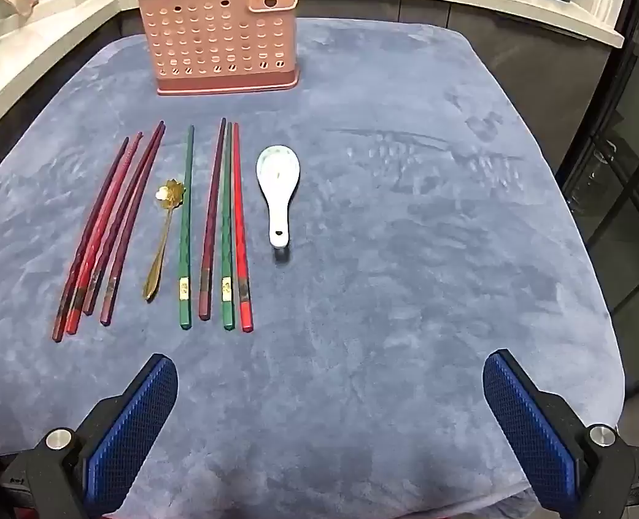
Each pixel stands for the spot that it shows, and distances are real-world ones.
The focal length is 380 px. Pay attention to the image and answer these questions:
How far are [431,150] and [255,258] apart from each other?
211 millimetres

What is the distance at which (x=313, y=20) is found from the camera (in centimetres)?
58.1

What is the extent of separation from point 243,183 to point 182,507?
10.56 inches

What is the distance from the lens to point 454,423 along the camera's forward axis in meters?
0.213

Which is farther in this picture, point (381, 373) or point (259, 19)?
point (259, 19)

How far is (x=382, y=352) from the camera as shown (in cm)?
24.4

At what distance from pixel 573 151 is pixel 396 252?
114.3cm

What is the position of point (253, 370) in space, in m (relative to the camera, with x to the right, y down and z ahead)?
(-0.043, 0.072, 0.238)

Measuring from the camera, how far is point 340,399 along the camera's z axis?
0.226 meters

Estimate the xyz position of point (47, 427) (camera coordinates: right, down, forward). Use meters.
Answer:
(-0.200, 0.124, 0.206)

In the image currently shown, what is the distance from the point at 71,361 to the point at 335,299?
208 millimetres

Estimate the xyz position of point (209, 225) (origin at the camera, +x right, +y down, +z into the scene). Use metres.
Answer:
(-0.092, -0.028, 0.306)

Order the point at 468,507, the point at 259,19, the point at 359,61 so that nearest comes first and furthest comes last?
the point at 468,507 → the point at 259,19 → the point at 359,61

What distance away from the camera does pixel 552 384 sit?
22.3 cm

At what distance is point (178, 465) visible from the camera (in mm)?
198

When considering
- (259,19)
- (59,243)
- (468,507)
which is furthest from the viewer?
(259,19)

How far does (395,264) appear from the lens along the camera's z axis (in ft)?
0.935

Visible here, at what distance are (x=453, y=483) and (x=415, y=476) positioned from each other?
0.082 feet

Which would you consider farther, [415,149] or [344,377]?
[415,149]

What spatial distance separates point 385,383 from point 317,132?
262 millimetres

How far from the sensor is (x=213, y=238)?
0.982ft

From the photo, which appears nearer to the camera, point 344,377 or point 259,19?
point 344,377

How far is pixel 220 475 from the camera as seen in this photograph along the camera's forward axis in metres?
0.196
